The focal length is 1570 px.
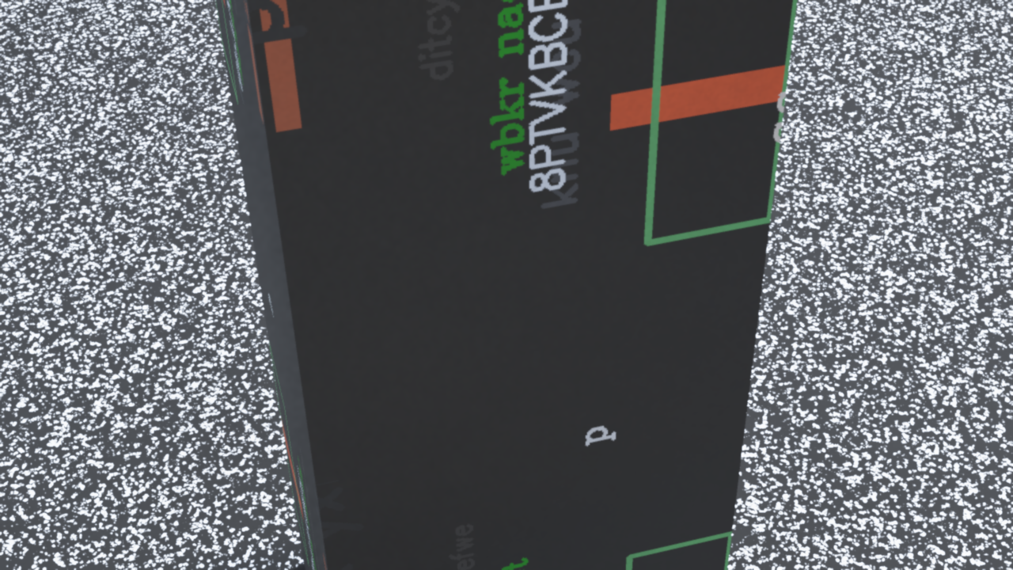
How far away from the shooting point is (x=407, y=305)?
8.88 inches

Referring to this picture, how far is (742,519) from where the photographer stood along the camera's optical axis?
0.38 m

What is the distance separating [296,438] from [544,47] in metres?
0.11

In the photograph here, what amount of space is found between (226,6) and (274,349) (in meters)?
0.09

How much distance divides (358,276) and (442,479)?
0.152 feet

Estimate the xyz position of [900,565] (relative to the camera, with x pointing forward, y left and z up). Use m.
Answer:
(0.365, -0.091, -0.065)

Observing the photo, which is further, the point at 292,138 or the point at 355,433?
the point at 355,433

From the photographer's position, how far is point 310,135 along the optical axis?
0.663 ft

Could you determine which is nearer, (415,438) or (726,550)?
(415,438)

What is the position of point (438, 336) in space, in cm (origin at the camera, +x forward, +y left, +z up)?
(23.1, 1.0, -0.7)

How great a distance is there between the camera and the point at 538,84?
207 millimetres

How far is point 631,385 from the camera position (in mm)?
249

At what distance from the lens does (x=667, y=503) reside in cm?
27.1

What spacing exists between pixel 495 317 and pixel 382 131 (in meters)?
0.04

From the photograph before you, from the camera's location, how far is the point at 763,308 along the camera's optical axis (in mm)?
432

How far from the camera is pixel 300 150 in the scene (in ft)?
0.67

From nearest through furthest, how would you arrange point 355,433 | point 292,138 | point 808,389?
point 292,138 < point 355,433 < point 808,389

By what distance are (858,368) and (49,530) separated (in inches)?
8.22

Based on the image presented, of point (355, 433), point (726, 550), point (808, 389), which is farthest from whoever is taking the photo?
point (808, 389)

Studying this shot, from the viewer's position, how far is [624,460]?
26.0cm

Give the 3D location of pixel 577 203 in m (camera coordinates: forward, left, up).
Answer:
(0.222, -0.010, 0.012)
